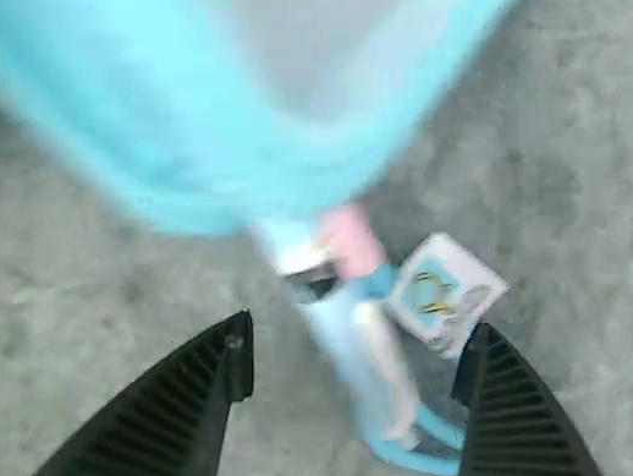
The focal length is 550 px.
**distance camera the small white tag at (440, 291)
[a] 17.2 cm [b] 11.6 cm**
[a] 17.2 cm

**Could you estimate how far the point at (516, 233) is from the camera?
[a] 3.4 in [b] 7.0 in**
[b] 7.0 in

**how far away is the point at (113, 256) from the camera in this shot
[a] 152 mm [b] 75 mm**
[a] 152 mm

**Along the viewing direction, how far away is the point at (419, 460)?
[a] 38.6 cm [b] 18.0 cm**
[b] 18.0 cm

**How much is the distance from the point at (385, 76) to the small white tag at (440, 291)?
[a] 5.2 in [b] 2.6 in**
[b] 2.6 in

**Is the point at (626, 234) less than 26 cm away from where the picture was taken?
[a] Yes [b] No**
[a] Yes

